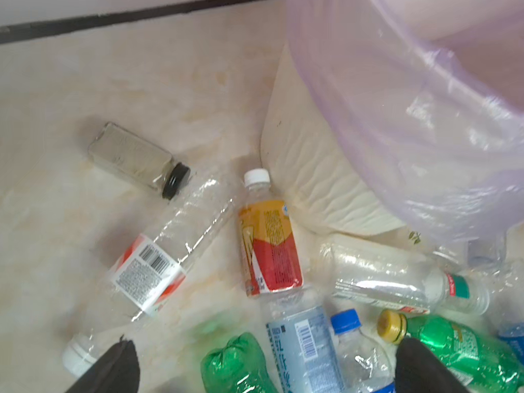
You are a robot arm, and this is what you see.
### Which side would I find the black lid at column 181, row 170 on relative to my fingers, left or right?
left

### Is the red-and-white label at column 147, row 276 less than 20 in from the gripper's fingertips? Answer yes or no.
Yes.

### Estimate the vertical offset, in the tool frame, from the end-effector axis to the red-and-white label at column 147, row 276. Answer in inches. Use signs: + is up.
-5

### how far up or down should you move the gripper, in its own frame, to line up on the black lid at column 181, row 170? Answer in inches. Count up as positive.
-3

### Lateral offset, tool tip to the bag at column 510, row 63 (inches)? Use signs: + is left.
-10

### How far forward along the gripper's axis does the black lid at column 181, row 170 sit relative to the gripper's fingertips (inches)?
11

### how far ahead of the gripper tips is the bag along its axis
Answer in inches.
11

